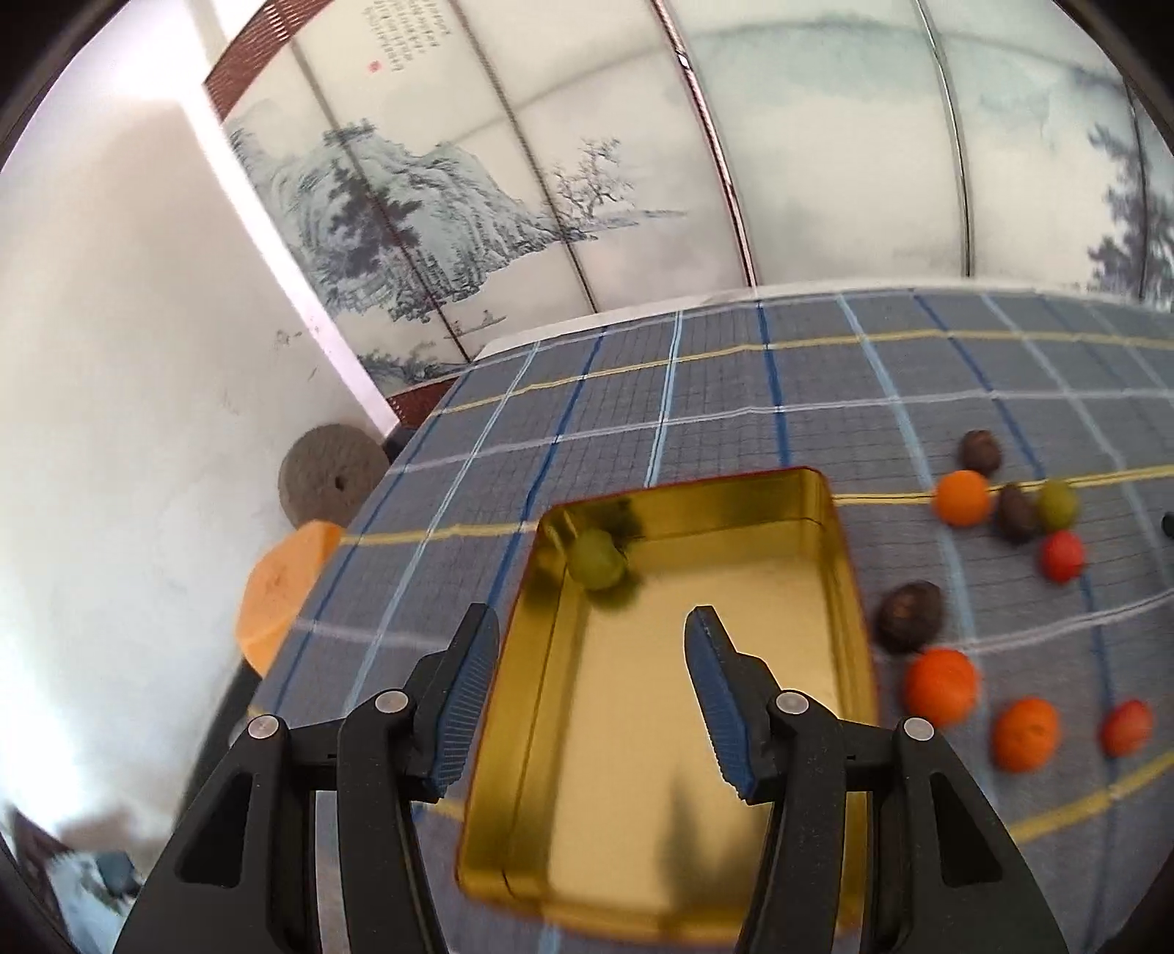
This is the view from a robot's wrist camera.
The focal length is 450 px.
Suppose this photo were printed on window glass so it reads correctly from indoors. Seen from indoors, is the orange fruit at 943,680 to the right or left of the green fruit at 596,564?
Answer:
Right.
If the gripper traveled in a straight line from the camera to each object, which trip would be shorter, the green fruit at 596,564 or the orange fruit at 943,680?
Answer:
The orange fruit.
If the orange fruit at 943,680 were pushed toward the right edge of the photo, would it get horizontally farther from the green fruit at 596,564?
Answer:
Yes.
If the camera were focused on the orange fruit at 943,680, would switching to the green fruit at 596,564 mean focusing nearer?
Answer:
No.
